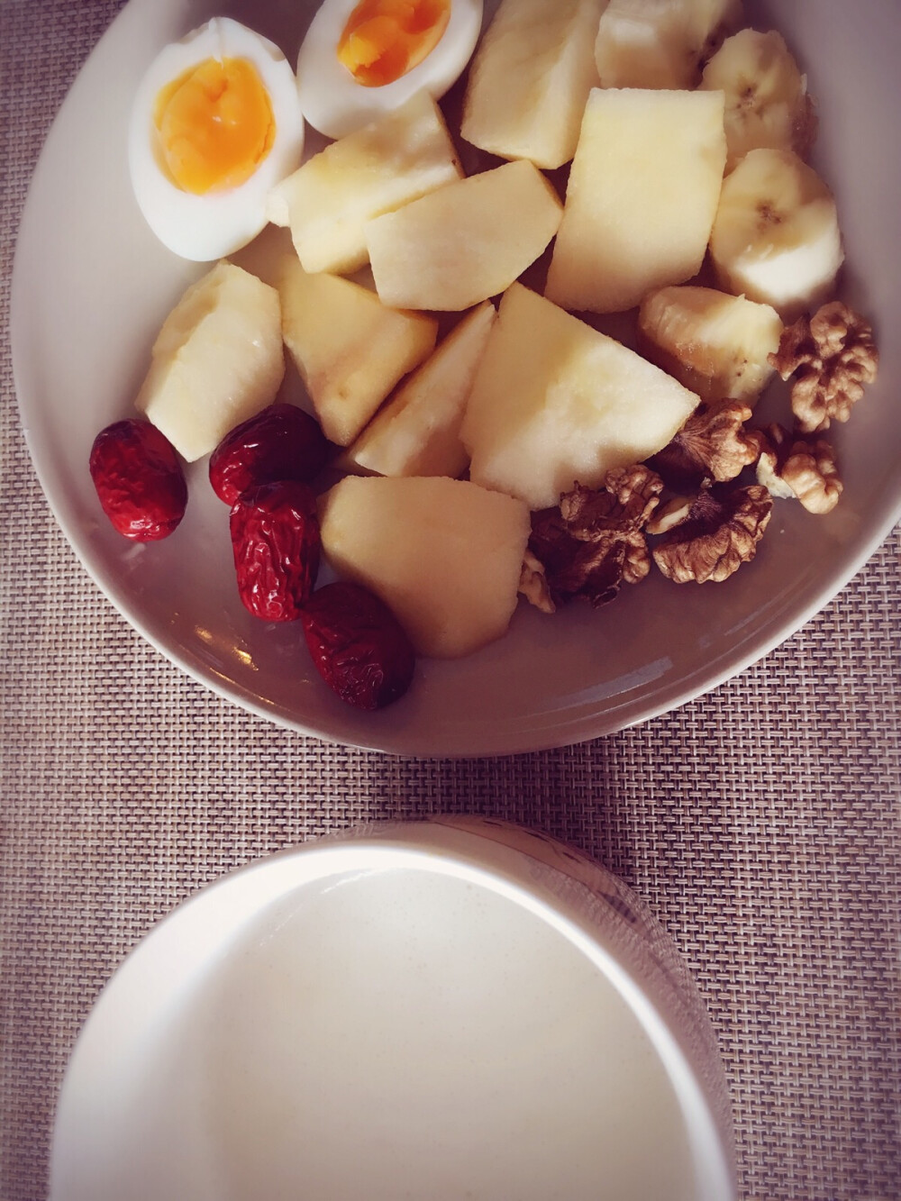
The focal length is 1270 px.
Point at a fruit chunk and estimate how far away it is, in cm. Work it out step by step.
Location: (564, 404)
Edge pixels: (470, 399), (694, 408)
Size in the image = sqrt((694 - 470)**2 + (408 - 399)**2) = 224 px
Physical size ~ 4.9 cm
Depth = focal length * physical size / size in the image = 1270 * 4.9 / 224 = 27.8 cm
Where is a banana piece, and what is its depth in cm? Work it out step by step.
Location: (777, 233)
Edge pixels: (762, 149), (792, 320)
Size in the image = sqrt((792 - 762)**2 + (320 - 149)**2) = 174 px
Physical size ~ 3.7 cm
Depth = focal length * physical size / size in the image = 1270 * 3.7 / 174 = 27.0 cm
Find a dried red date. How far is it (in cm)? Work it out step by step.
Location: (276, 548)
Edge pixels: (274, 620), (279, 480)
Size in the image = sqrt((279 - 274)**2 + (620 - 480)**2) = 140 px
Physical size ~ 3.1 cm
Depth = focal length * physical size / size in the image = 1270 * 3.1 / 140 = 28.1 cm
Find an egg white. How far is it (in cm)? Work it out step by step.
Location: (234, 204)
Edge pixels: (191, 257), (237, 22)
Size in the image = sqrt((237 - 191)**2 + (257 - 22)**2) = 239 px
Physical size ~ 5.6 cm
Depth = focal length * physical size / size in the image = 1270 * 5.6 / 239 = 29.8 cm
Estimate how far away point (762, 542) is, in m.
0.27
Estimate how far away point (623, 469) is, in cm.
27.4
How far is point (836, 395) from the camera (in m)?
0.26
